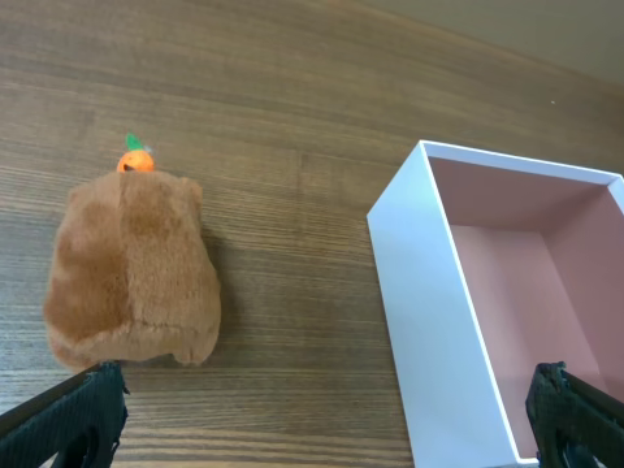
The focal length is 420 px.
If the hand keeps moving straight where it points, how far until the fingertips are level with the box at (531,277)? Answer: 246 mm.
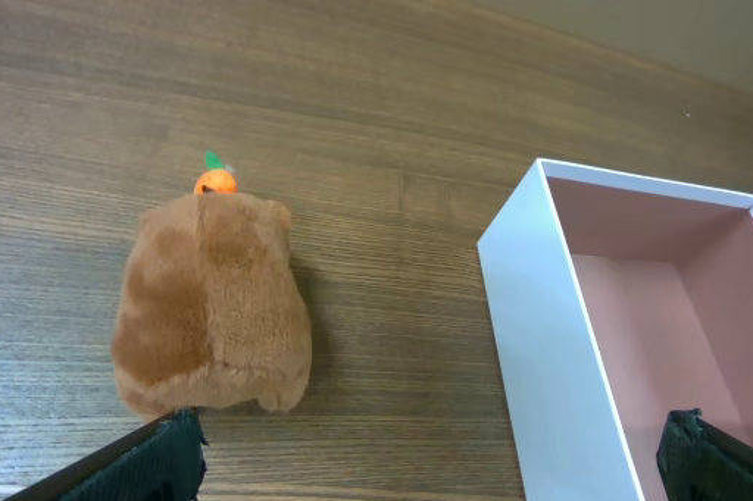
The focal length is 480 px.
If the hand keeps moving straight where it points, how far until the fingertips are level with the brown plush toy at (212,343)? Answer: 79 mm.
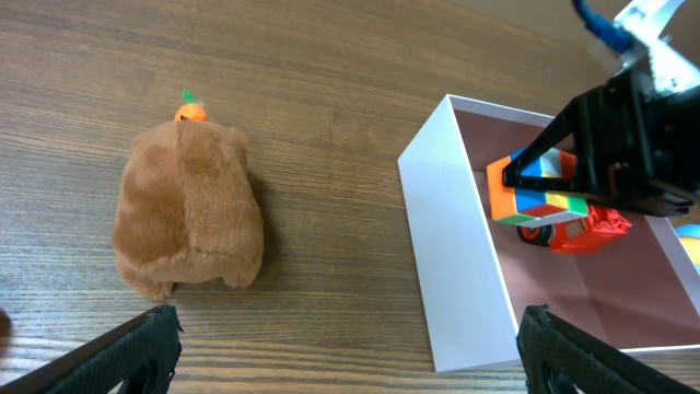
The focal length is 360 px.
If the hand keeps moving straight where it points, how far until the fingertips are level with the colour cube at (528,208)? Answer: 162 mm.
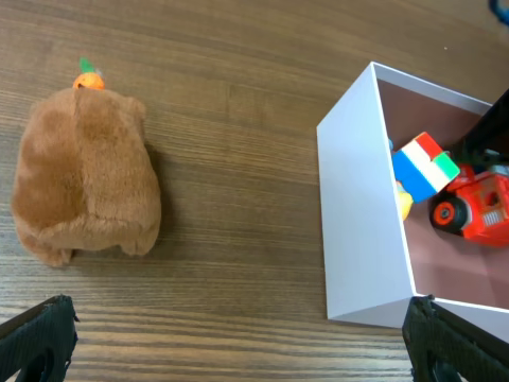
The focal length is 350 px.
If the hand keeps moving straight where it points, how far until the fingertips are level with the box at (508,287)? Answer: 170 mm.
